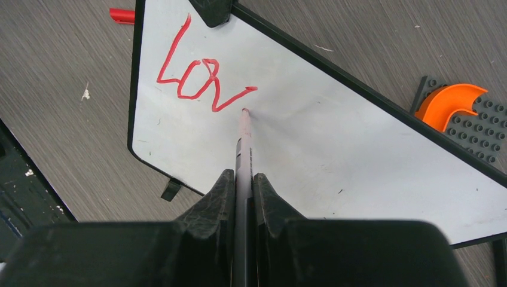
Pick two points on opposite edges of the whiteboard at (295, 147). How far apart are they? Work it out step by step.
Real span ≈ 28.5 cm
Edges: (139, 61), (465, 241)
Span in pixels = √((465 − 139)² + (241 − 61)²) = 372 px
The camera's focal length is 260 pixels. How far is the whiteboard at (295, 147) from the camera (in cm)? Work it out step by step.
Distance from the camera = focal length × real span / span in pixels = 260 × 28.5 / 372 = 19.9 cm
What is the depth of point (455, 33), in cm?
32.6
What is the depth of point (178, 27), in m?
0.154
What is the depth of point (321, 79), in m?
0.148
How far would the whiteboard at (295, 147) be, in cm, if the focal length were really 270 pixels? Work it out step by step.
Distance from the camera = focal length × real span / span in pixels = 270 × 28.5 / 372 = 20.7 cm
